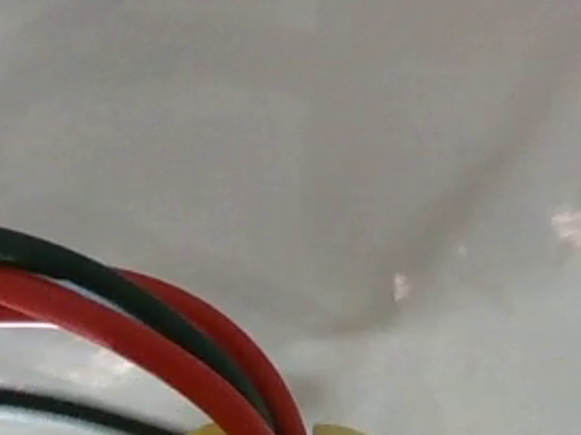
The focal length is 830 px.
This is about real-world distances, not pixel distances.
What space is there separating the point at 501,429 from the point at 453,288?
2.4 centimetres

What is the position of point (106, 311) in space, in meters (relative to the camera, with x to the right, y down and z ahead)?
(-0.017, 0.009, 0.079)

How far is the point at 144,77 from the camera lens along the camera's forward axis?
3.82 inches

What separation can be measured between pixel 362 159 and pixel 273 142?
0.036ft

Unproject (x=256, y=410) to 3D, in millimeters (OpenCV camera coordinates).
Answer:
(-3, 19, 82)

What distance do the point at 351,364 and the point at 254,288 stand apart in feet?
0.06

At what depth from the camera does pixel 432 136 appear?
0.10m

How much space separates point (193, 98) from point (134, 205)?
0.052ft

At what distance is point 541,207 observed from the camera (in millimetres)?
106

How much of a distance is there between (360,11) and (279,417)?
4.6cm

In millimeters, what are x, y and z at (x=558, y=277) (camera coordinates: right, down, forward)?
(35, 8, 110)

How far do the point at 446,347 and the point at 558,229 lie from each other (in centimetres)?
2.2

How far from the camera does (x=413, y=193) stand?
10.4cm

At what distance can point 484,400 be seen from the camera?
11.7cm

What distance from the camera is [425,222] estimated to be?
10.6 cm

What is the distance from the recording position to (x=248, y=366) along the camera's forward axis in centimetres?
9.1

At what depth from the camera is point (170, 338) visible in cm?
8.4

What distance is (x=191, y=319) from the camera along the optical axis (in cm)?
9.4
